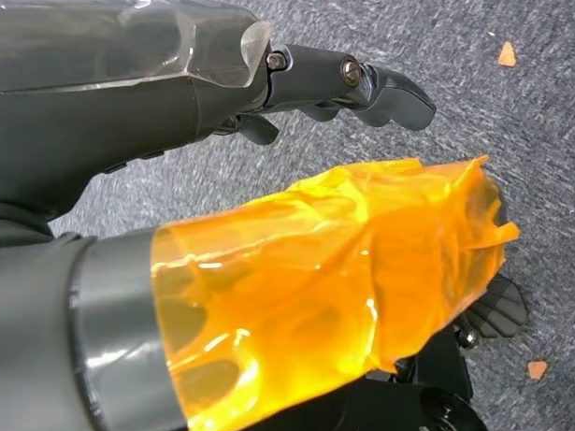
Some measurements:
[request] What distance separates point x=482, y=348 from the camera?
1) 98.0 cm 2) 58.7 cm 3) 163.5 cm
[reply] 2
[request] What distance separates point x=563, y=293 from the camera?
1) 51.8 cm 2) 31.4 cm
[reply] 1
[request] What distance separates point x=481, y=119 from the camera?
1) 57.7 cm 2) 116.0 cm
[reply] 1
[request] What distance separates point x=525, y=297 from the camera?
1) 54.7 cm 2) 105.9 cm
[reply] 1
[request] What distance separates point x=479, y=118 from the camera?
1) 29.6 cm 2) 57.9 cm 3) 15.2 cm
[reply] 2
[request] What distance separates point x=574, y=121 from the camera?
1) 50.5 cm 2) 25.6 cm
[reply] 1
